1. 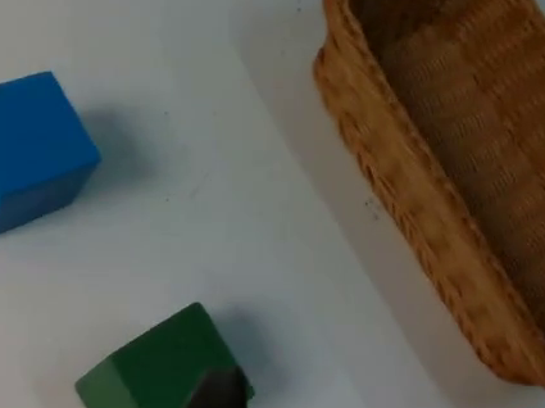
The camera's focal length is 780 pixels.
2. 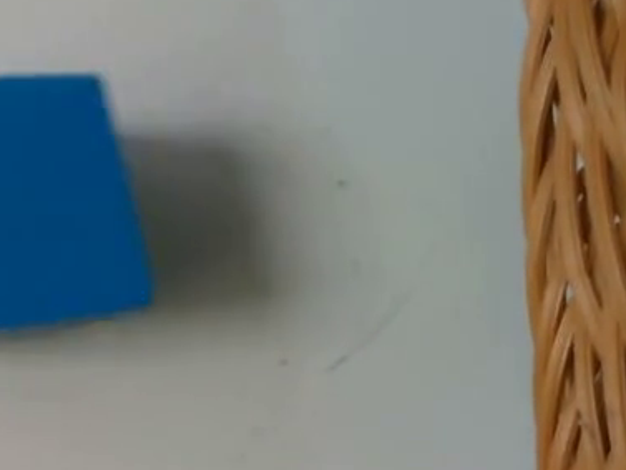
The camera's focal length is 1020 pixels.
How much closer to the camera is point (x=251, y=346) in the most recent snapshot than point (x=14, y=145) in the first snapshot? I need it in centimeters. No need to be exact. 6
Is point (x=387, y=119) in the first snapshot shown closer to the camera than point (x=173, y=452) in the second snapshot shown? No.
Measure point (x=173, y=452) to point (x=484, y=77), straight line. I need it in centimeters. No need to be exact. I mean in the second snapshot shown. 16
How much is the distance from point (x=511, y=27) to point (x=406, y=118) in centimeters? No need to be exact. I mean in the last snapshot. 6
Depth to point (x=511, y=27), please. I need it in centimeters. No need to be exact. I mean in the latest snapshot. 34
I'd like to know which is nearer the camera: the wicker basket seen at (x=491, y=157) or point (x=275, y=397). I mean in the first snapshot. point (x=275, y=397)
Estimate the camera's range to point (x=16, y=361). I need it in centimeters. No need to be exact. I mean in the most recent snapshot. 25
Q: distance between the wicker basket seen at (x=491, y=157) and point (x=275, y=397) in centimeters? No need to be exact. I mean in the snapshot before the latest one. 26
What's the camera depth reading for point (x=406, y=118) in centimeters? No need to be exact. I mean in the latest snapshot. 31
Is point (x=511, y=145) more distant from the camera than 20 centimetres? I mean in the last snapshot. Yes.
